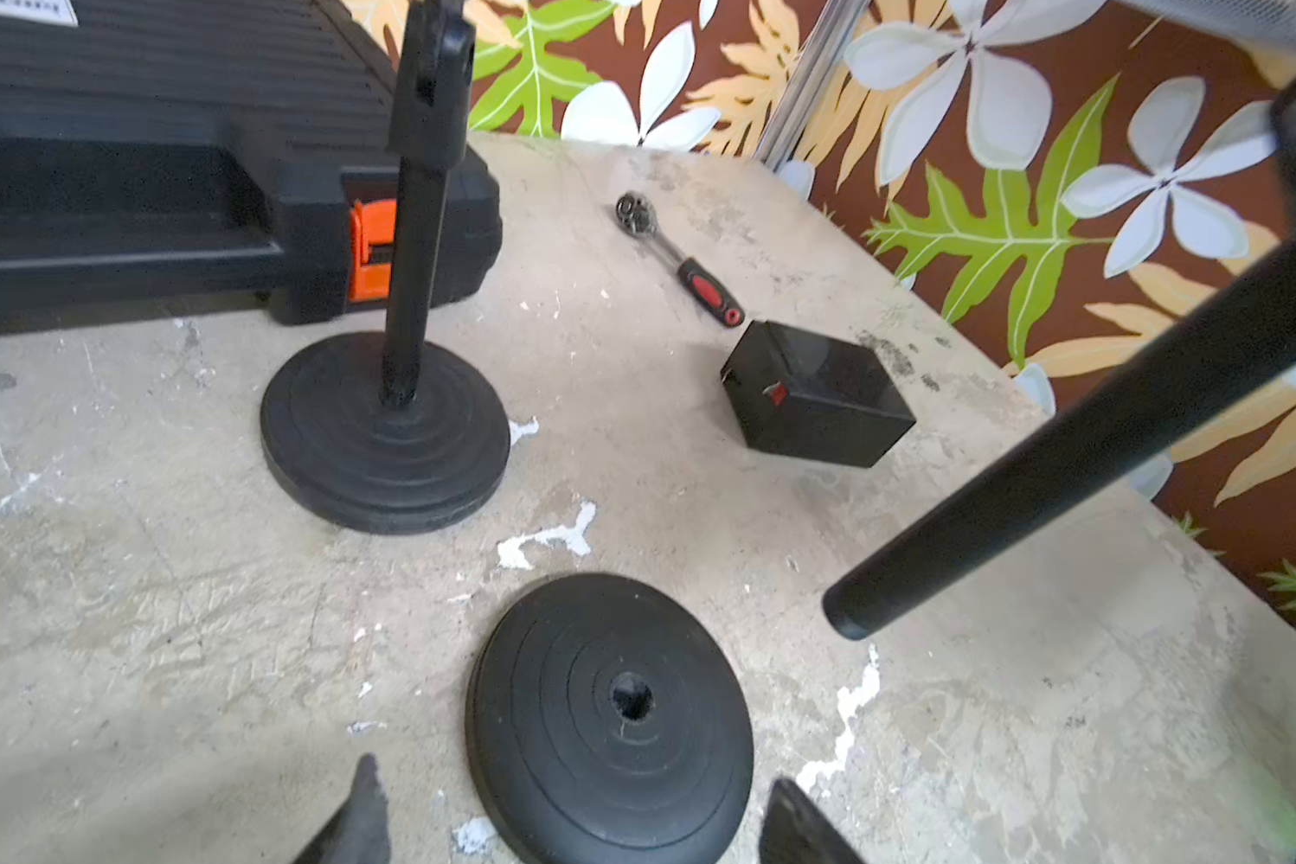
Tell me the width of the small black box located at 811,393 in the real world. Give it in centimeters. Approximately 7.9 cm.
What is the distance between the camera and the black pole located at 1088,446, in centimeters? Approximately 11.3 cm.
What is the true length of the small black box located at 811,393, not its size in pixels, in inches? Approximately 4.8 in.
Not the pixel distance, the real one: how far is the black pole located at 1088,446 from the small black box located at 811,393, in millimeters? Approximately 234 mm.
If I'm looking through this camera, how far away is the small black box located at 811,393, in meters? Approximately 0.341 m.
